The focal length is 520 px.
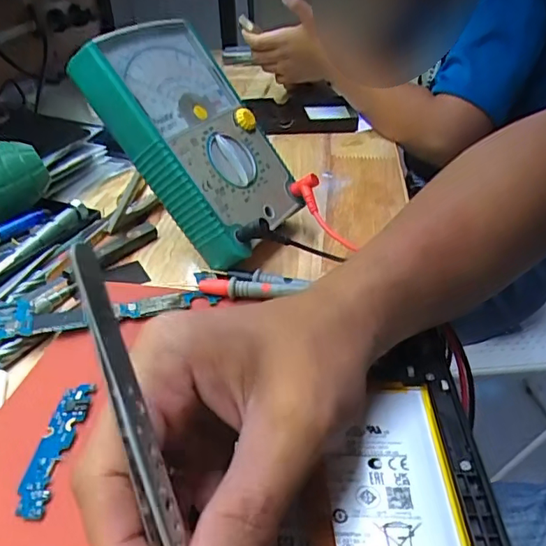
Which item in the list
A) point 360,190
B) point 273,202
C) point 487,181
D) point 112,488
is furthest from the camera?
point 360,190

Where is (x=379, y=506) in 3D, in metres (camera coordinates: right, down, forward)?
(0.043, 0.093, 0.207)

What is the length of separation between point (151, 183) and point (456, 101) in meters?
0.388

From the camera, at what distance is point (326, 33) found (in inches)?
27.07

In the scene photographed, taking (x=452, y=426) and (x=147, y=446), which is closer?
(x=147, y=446)

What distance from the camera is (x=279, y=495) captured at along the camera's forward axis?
5.90 inches

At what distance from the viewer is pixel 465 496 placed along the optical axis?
8.35 inches

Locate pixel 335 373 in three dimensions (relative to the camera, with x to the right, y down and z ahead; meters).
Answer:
(0.021, 0.034, 0.176)

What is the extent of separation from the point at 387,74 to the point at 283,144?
36.1cm

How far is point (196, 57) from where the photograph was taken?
1.269 feet

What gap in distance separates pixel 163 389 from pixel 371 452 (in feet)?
0.381

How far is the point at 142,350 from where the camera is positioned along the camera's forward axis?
15.9cm

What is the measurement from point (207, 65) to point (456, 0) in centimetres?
47.9

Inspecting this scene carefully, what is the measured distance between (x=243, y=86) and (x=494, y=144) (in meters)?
0.722

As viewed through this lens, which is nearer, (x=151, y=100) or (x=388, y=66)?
(x=151, y=100)

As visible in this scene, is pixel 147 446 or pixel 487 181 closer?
pixel 147 446

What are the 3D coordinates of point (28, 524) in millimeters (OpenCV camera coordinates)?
(-98, 101, 208)

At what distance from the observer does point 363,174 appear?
52.7cm

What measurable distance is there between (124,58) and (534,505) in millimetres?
402

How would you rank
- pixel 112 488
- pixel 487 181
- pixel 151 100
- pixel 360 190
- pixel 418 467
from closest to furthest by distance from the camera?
pixel 112 488 → pixel 418 467 → pixel 487 181 → pixel 151 100 → pixel 360 190

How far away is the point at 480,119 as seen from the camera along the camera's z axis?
0.591m

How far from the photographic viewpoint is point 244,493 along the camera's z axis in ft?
0.488

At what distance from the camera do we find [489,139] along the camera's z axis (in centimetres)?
34.1
